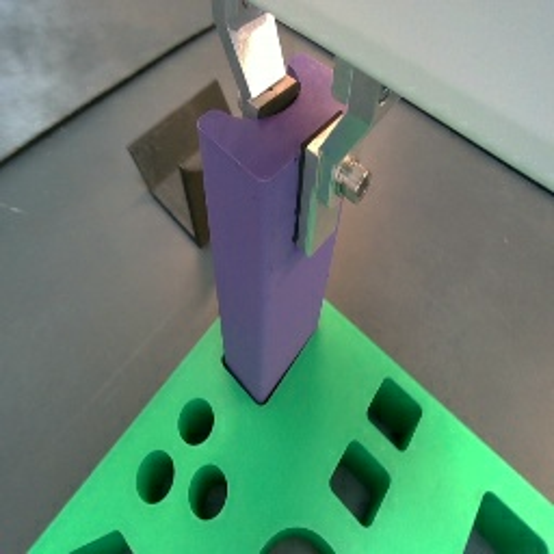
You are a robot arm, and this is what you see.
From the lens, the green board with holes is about 22.2 cm away.
